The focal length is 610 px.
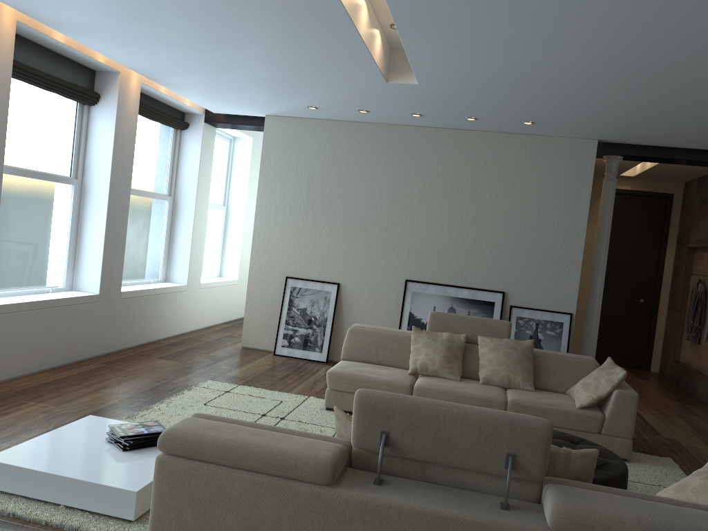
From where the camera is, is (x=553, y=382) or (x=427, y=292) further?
(x=427, y=292)

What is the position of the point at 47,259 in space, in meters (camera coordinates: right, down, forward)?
(-3.05, -0.06, 6.11)

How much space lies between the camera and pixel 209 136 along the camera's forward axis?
850 centimetres

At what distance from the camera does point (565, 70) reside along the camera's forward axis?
463 cm

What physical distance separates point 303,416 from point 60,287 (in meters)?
3.04

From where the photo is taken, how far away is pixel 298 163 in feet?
25.3

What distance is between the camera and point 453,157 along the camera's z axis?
7.32 m

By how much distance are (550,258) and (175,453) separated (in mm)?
5573

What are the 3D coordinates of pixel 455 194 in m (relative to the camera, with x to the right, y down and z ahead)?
(1.22, -0.85, 7.33)

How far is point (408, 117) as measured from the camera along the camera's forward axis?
6.95m

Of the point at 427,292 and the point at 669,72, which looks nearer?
the point at 669,72

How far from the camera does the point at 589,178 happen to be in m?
7.01

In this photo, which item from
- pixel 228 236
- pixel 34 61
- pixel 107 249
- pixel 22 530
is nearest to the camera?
pixel 22 530

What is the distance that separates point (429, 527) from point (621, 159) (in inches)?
247

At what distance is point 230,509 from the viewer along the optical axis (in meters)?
2.44

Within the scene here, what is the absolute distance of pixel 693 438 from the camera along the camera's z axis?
19.6 ft

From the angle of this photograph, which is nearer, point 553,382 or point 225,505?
point 225,505

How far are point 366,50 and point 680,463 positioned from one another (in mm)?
4245

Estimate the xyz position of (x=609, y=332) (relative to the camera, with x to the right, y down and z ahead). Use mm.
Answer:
(4099, 1070, 9838)

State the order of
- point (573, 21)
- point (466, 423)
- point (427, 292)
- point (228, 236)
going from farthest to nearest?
1. point (228, 236)
2. point (427, 292)
3. point (573, 21)
4. point (466, 423)

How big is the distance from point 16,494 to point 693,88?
208 inches

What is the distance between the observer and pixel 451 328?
5876 mm

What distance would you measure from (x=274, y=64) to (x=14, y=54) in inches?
88.9
